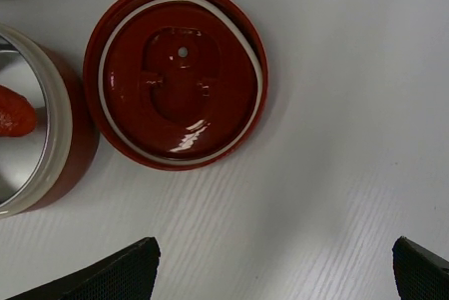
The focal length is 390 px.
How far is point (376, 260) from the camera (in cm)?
26.5
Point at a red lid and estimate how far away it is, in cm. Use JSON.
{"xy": [175, 68], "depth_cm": 25.1}
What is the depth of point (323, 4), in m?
0.256
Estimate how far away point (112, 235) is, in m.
0.267
